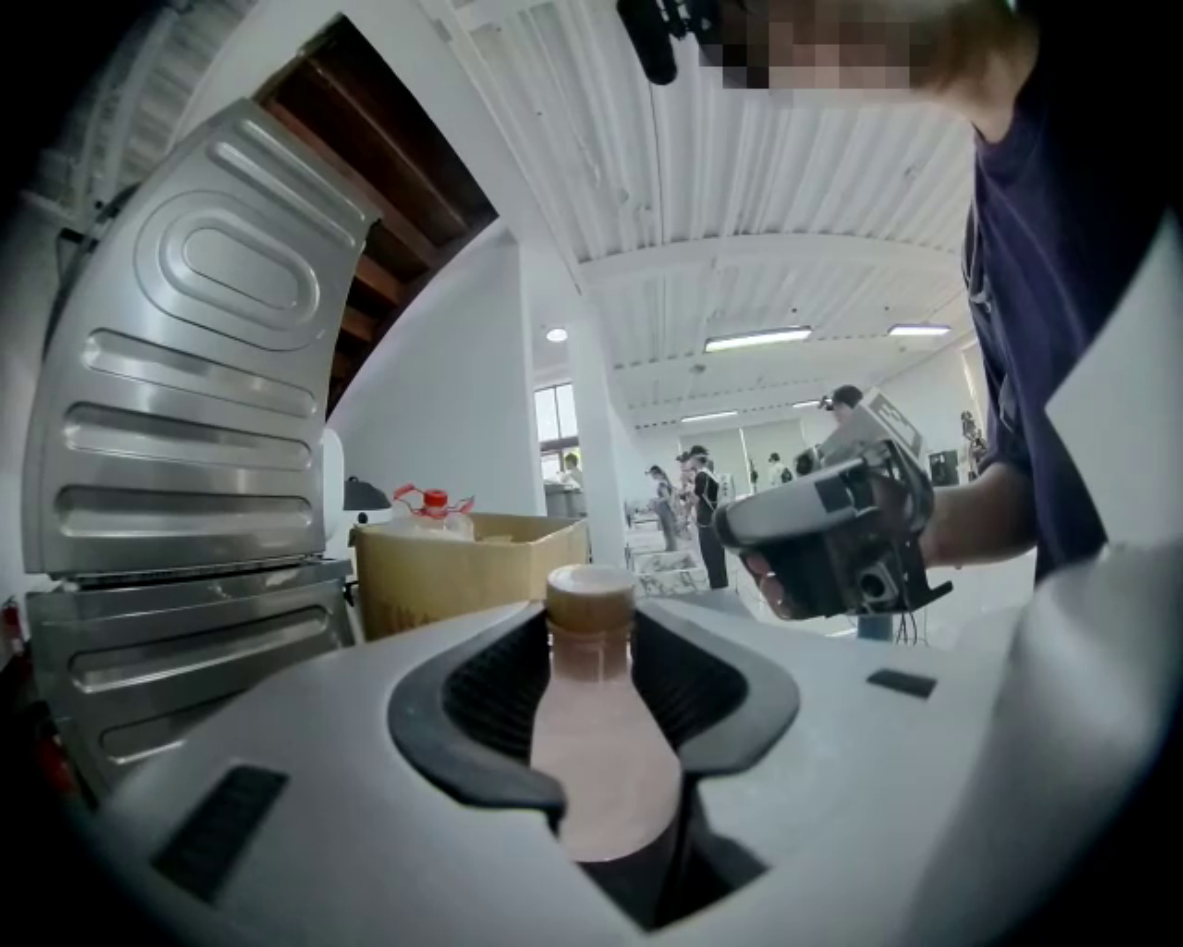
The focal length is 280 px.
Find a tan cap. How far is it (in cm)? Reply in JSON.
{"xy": [588, 600], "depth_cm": 9.6}
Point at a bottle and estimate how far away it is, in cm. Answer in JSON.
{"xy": [433, 520], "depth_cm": 65.7}
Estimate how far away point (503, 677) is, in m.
0.080
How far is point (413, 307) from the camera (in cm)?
143.9
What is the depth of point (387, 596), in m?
0.600
